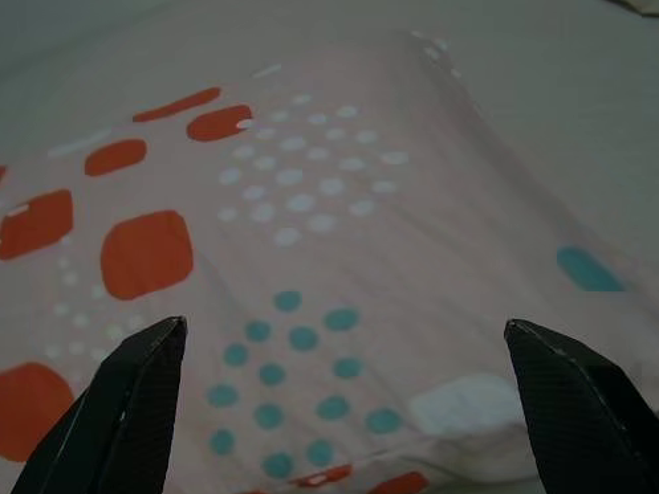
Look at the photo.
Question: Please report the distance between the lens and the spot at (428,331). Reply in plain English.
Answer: The camera is 0.273 meters from the spot at (428,331).

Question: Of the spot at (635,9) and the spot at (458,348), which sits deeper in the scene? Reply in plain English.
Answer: The spot at (635,9) lies farther out.

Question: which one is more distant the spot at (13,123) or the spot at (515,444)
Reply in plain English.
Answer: Looks like the spot at (13,123).

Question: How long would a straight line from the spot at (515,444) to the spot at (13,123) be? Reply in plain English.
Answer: It comes to 0.838 meters.

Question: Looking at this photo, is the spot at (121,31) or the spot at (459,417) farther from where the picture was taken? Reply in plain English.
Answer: Looks like the spot at (121,31).

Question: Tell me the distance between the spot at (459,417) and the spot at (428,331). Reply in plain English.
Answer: Looks like 0.043 meters.

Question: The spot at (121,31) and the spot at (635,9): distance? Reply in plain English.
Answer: Somewhere around 0.750 meters.

